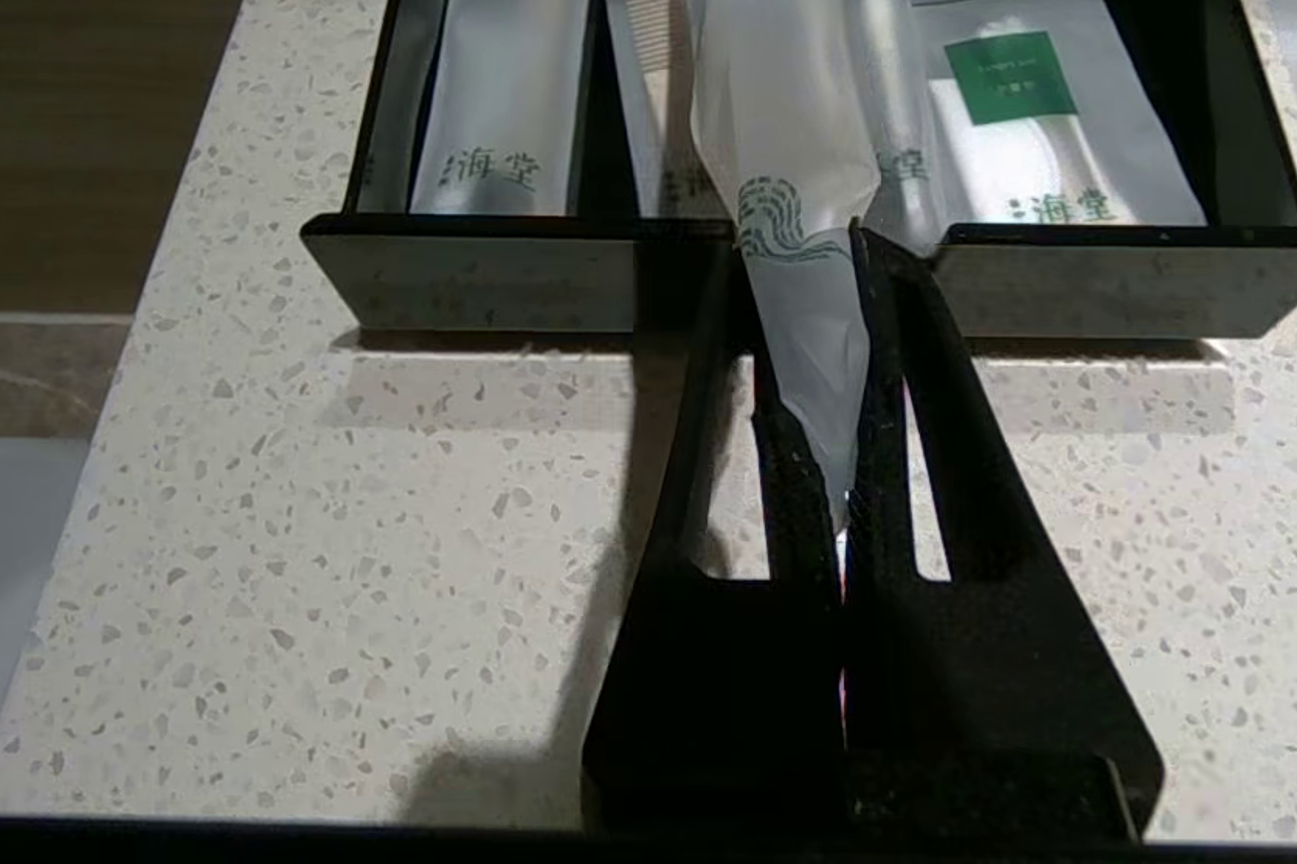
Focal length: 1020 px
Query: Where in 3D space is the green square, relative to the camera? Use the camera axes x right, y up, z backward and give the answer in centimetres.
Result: (7.1, 6.8, -26.4)
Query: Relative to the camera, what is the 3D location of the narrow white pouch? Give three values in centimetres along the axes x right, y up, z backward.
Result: (8.2, 4.0, -25.0)
